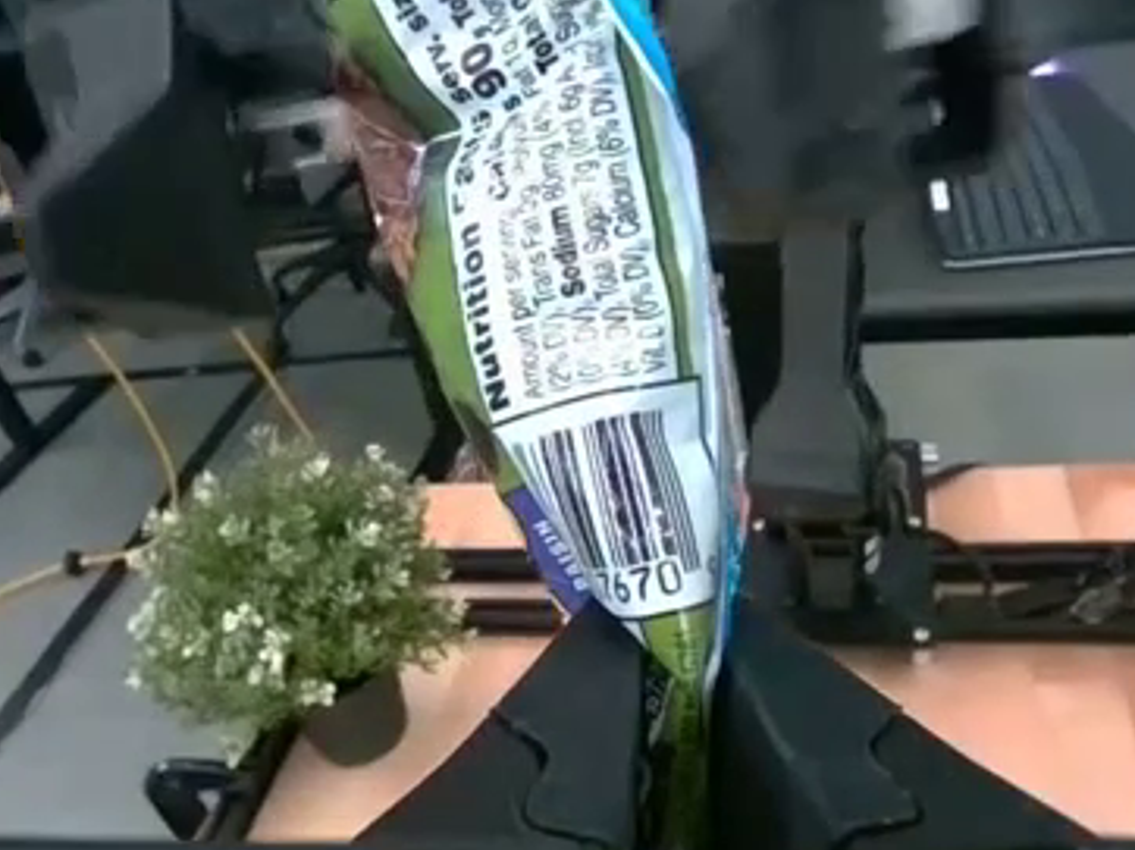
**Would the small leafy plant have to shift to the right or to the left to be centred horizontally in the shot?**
Right.

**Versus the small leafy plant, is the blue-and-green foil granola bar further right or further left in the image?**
Right.

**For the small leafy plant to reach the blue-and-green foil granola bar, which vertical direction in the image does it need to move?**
Up.

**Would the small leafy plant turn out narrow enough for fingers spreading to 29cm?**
Yes.

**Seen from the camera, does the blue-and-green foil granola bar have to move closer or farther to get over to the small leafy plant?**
Farther.

